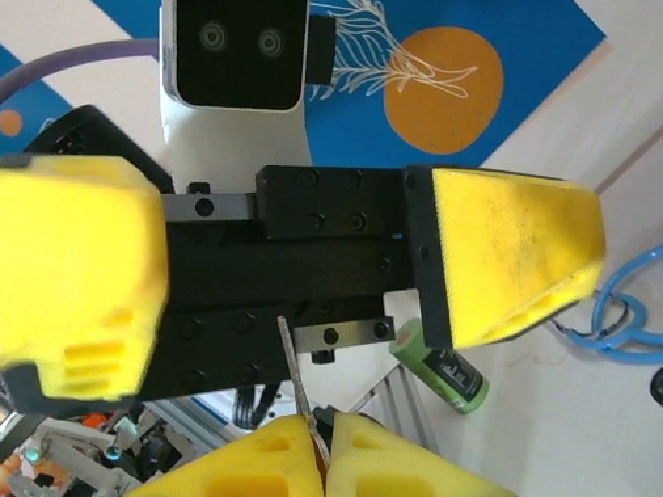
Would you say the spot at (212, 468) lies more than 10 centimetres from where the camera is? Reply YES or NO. NO
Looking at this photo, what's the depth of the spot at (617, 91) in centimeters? approximately 69.8 centimetres
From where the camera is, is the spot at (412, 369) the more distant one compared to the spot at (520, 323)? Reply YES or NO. YES
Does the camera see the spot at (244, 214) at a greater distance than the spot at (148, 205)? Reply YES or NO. YES
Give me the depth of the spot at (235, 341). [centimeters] approximately 15.2 centimetres
